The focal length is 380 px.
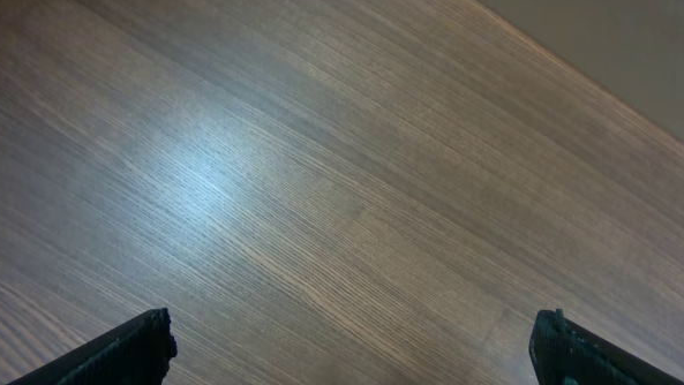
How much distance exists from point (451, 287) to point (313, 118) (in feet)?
0.696

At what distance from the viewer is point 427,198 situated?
367mm

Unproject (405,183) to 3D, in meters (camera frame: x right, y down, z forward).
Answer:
(0.063, -0.008, 0.369)

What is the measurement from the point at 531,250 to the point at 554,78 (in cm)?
20.5

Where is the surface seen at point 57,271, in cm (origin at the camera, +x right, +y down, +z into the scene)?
(-23.6, 6.6, 31.5)

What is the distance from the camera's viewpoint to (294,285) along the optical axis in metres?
0.333

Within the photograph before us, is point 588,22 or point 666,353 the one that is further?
point 588,22

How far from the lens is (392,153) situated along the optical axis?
376 mm

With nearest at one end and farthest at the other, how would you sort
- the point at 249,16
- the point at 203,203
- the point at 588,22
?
the point at 203,203 → the point at 249,16 → the point at 588,22

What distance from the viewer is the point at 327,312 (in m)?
0.329

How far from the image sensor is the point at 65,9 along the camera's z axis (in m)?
0.378

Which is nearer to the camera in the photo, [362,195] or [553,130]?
[362,195]

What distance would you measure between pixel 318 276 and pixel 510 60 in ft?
1.059

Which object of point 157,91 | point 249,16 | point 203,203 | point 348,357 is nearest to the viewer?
point 348,357

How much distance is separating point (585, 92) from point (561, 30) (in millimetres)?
79

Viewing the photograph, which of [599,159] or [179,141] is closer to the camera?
[179,141]

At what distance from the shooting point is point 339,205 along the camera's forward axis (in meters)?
0.356

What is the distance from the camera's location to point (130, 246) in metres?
0.326

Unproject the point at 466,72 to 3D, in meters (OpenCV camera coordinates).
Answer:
(0.139, -0.134, 0.412)

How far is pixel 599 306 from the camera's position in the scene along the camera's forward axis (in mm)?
358

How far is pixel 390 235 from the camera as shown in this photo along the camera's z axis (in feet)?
1.160

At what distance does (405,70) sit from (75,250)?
354 millimetres

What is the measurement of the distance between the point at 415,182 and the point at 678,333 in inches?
12.04
